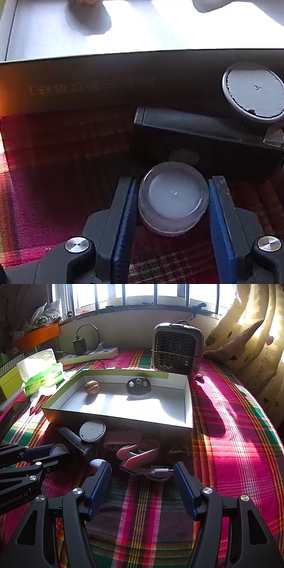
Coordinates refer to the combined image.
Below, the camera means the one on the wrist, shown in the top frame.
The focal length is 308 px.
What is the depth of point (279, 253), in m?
0.072
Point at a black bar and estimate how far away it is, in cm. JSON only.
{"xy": [206, 140], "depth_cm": 12.1}
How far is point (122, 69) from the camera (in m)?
0.133
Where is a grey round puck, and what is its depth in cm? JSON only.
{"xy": [255, 92], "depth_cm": 13.4}
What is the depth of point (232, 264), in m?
0.072
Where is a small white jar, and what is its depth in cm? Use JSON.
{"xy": [172, 201], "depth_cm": 11.0}
